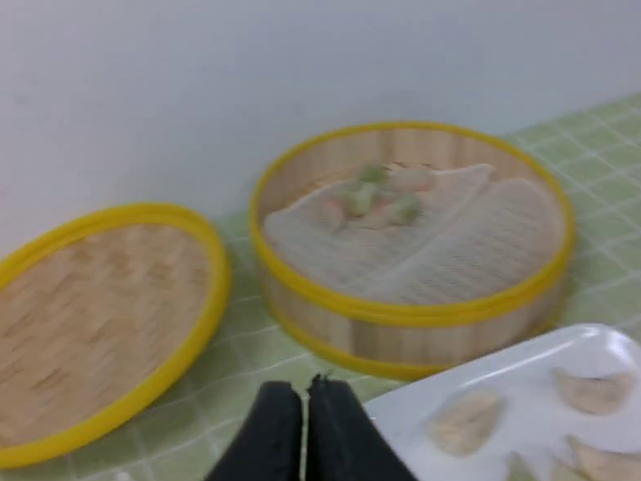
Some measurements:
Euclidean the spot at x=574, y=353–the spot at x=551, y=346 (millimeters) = 15
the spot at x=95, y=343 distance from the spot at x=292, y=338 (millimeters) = 146
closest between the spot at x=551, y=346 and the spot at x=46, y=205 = spot at x=551, y=346
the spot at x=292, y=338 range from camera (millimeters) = 565
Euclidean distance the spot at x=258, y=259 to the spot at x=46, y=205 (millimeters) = 194
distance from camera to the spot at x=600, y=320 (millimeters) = 581
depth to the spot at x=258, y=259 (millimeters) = 562
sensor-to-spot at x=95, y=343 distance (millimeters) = 531
